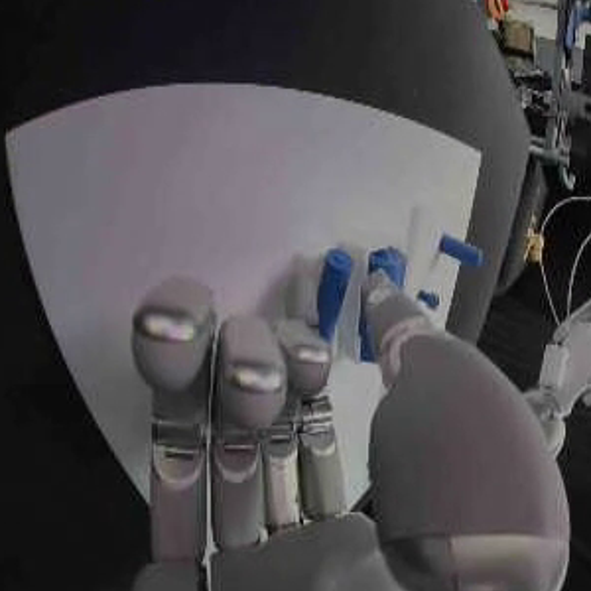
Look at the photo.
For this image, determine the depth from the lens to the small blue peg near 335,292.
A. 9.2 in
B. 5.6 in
B
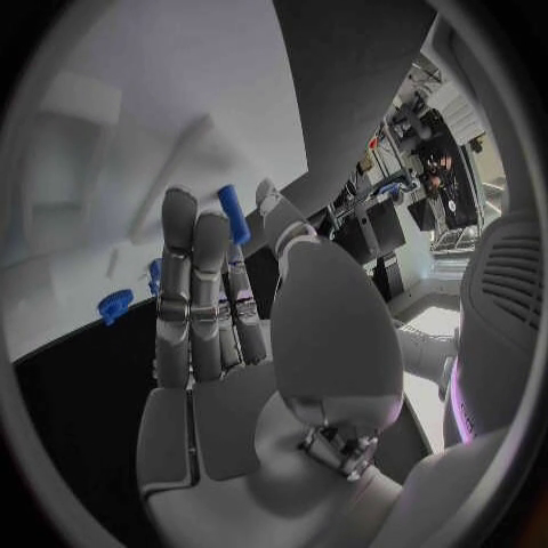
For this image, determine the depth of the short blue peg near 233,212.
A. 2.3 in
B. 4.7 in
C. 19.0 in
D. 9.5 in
B
